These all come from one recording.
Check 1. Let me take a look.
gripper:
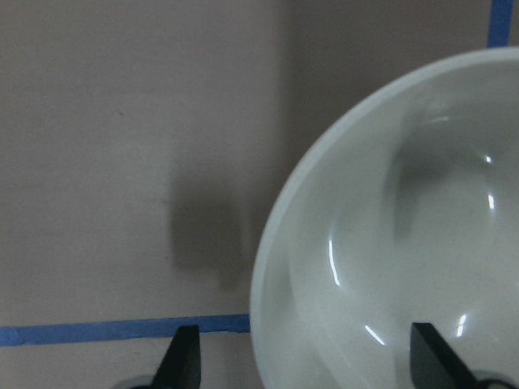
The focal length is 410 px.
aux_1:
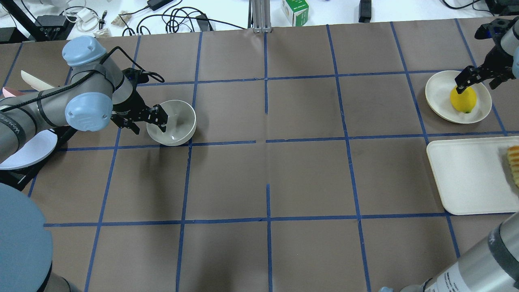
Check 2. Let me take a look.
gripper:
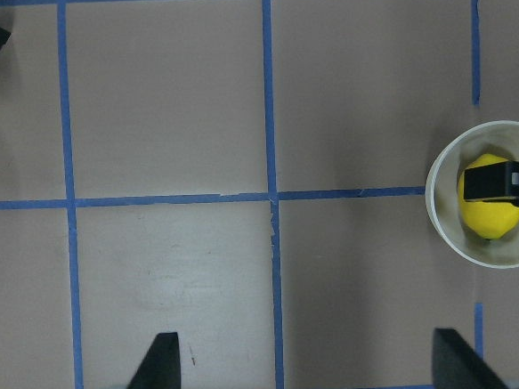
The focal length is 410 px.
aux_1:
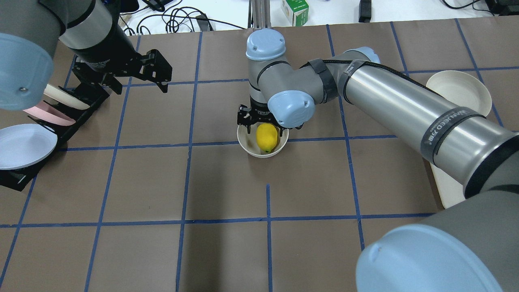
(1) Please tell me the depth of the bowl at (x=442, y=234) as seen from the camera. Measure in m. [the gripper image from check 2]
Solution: 0.411 m
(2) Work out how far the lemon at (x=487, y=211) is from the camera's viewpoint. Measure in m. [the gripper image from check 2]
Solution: 0.428 m
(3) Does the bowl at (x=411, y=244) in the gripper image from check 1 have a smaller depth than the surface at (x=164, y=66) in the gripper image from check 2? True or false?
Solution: True
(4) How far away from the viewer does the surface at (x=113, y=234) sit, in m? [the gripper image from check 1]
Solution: 0.188 m
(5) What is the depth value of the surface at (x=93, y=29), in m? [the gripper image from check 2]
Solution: 0.483 m
